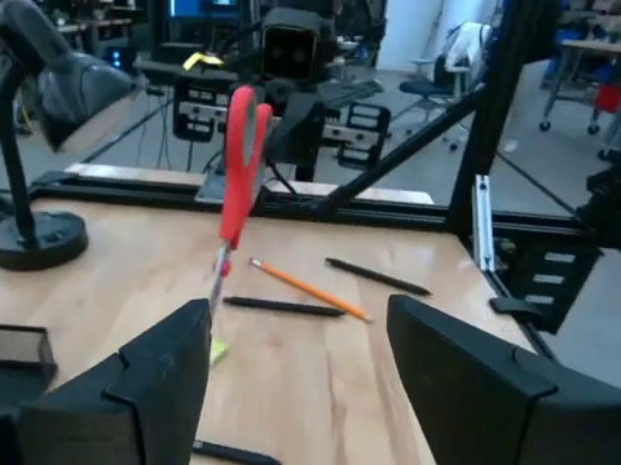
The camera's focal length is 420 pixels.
A rope from the camera is just long enough to reach the scissors at pixel x=247, y=115. Would it reach the orange pencil at pixel x=299, y=284 too?
no
Were both items moved onto the same ray from the camera without changing their distances, which would be the occluder, the scissors at pixel x=247, y=115 or the orange pencil at pixel x=299, y=284?
the scissors
